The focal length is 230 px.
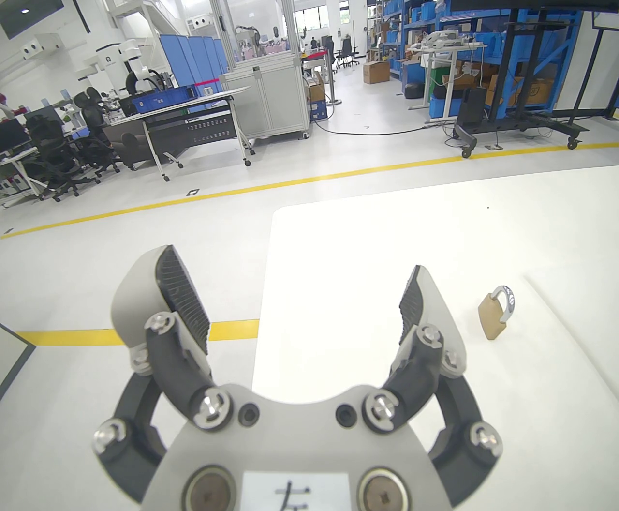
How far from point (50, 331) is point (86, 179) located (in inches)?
119.52

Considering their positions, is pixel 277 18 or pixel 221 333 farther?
pixel 277 18

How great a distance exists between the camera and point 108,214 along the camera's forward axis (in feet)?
7.98

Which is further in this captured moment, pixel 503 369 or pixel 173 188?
pixel 173 188

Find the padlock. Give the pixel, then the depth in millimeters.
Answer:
[494,315], 249 millimeters

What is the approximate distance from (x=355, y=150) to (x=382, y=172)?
0.61 metres

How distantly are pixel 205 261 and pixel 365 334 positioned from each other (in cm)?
147.9

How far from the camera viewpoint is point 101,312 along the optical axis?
1.39 m

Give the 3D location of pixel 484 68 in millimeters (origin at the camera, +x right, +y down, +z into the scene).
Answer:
(2035, -2073, 2335)

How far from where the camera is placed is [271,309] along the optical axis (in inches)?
13.34

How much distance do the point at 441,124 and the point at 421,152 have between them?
0.84m

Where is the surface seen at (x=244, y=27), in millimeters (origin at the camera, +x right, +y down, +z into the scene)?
(-640, -2608, 2477)

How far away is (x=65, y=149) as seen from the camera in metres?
3.02

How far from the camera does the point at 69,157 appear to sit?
310.4cm

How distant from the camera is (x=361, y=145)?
256.0 centimetres

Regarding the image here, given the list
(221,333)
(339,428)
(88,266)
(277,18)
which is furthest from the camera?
(277,18)

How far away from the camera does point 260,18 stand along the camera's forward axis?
259.3cm

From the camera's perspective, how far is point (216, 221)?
6.255ft
